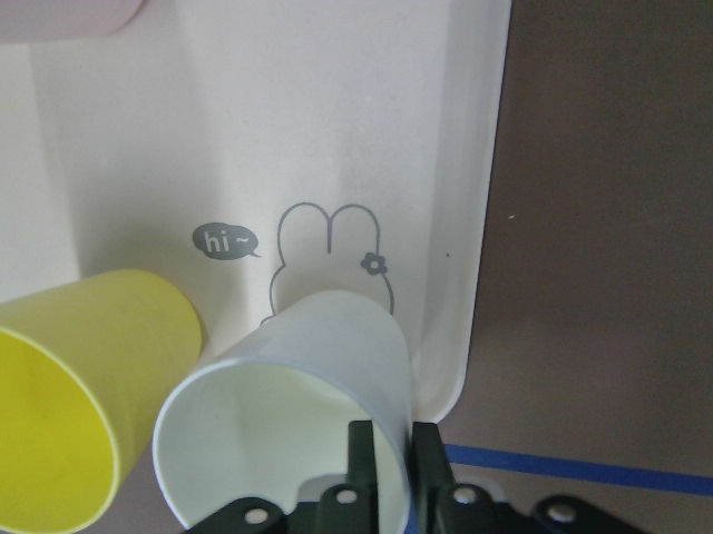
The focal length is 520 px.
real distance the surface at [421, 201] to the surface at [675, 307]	106 millimeters
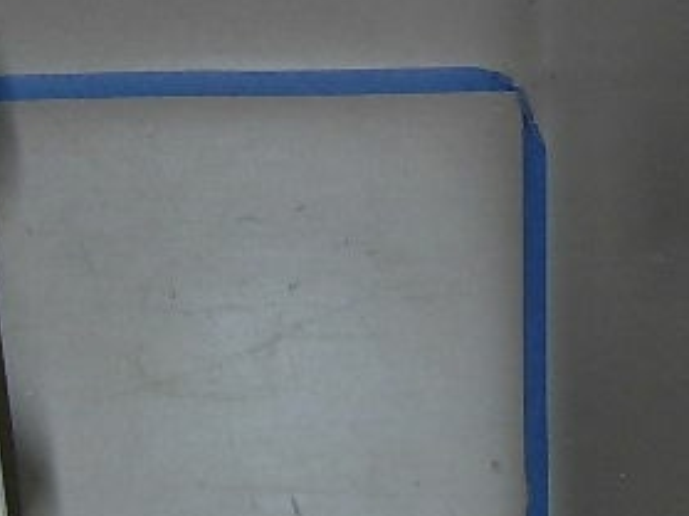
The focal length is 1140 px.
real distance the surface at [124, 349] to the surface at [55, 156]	83 millimeters
